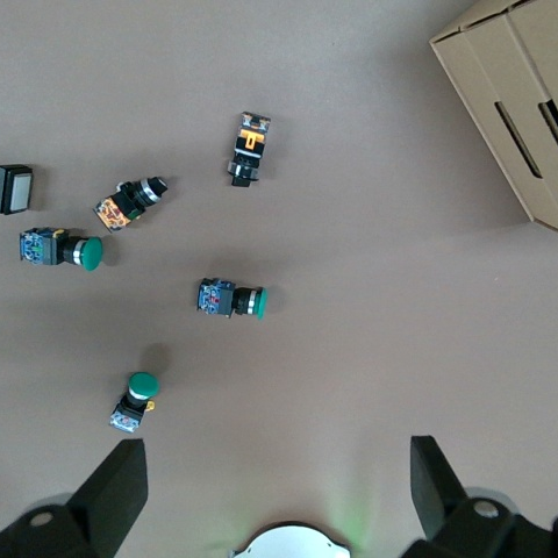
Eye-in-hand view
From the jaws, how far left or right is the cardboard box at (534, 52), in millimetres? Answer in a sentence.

The lateral offset of the cardboard box at (534, 52) from the gripper fingertips is 169 mm to the right.

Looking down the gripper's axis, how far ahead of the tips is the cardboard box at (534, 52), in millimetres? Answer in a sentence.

Along the gripper's pointing direction, the cardboard box at (534, 52) lies ahead of the fingertips by 168 mm.

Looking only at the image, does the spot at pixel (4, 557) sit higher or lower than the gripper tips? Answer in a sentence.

In the image, the spot at pixel (4, 557) appears lower than the gripper tips.

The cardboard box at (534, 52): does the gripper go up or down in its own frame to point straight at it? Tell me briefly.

Move the gripper up.

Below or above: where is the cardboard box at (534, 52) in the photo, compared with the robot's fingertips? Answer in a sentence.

In the photo, the cardboard box at (534, 52) is above the robot's fingertips.

